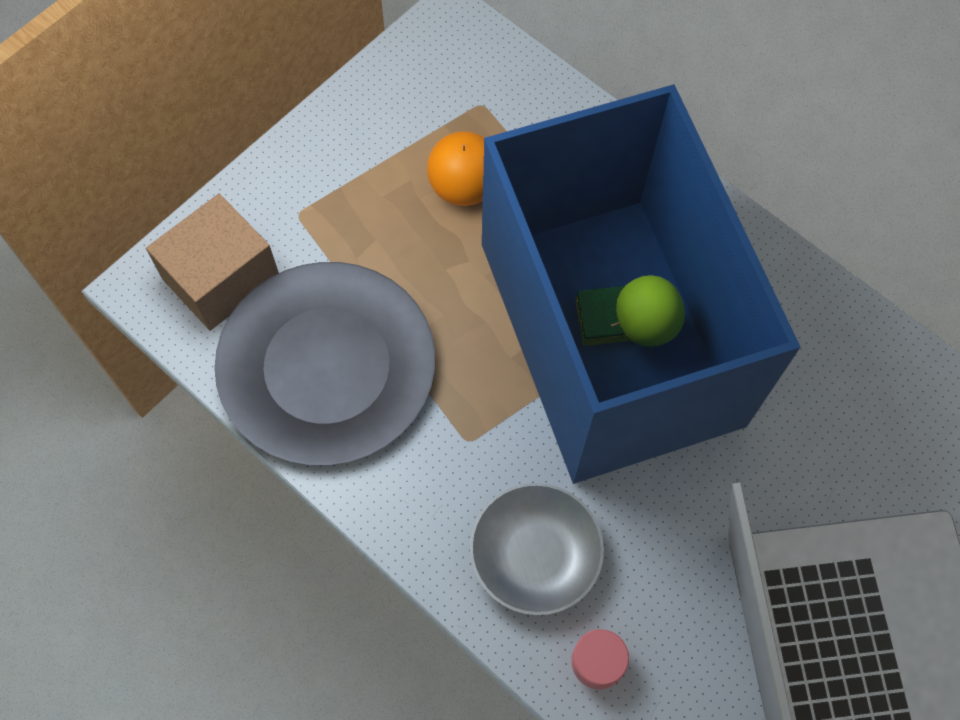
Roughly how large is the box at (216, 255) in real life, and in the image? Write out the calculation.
Actual size ~ 10.7 cm
Edges: (175, 292), (250, 226)
Size in pixels = sqrt((250 - 175)**2 + (292 - 226)**2) = 100 px
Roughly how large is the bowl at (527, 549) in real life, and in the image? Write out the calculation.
Actual size ~ 13.5 cm
Edges: (470, 549), (603, 549)
Size in pixels = 603 - 470 = 133 px
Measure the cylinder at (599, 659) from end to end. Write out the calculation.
Actual size ~ 5.7 cm
Edges: (579, 680), (620, 638)
Size in pixels = sqrt((620 - 579)**2 + (680 - 638)**2) = 59 px
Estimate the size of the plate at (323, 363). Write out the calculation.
Actual size ~ 23.7 cm
Edges: (215, 363), (434, 363)
Size in pixels = 434 - 215 = 219 px
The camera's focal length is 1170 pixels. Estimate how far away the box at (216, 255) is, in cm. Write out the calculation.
Distance = focal length * actual size / size in pixels = 1170 * 10.7 / 100 = 125.2 cm
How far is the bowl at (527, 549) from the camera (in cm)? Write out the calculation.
Distance = focal length * actual size / size in pixels = 1170 * 13.5 / 133 = 118.8 cm
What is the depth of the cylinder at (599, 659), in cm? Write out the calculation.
Distance = focal length * actual size / size in pixels = 1170 * 5.7 / 59 = 113.0 cm
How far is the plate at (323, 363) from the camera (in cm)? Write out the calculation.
Distance = focal length * actual size / size in pixels = 1170 * 23.7 / 219 = 126.6 cm
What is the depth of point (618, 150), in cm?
123.2
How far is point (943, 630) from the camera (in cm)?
116.8
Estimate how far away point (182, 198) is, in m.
1.631
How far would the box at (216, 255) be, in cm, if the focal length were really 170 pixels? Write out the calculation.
Distance = focal length * actual size / size in pixels = 170 * 10.7 / 100 = 18.2 cm
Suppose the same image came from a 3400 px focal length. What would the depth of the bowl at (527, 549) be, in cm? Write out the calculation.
Distance = focal length * actual size / size in pixels = 3400 * 13.5 / 133 = 345.1 cm
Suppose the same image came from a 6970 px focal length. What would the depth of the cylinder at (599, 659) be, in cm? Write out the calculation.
Distance = focal length * actual size / size in pixels = 6970 * 5.7 / 59 = 673.4 cm
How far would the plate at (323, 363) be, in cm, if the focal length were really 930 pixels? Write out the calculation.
Distance = focal length * actual size / size in pixels = 930 * 23.7 / 219 = 100.6 cm
